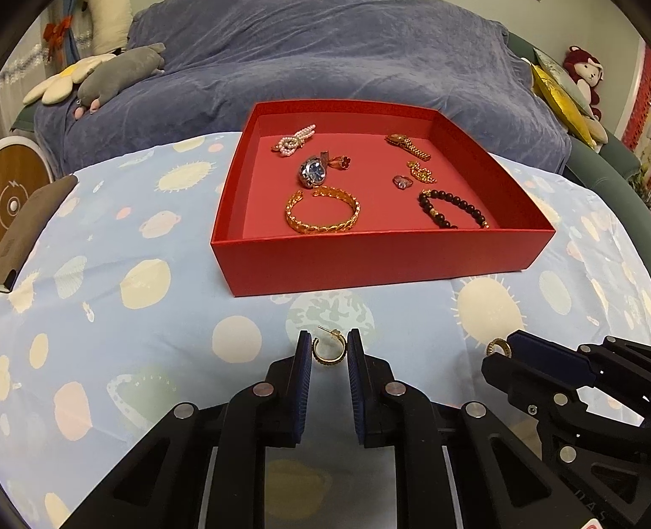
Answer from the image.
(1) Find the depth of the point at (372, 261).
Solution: Approximately 14.6 cm
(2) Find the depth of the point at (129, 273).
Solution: Approximately 16.2 cm
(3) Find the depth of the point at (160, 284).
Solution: Approximately 15.9 cm
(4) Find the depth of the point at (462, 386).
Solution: Approximately 12.7 cm
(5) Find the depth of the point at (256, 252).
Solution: Approximately 12.9 cm
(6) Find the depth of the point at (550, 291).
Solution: Approximately 17.5 cm
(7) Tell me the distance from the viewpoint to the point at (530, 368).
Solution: Approximately 8.2 cm
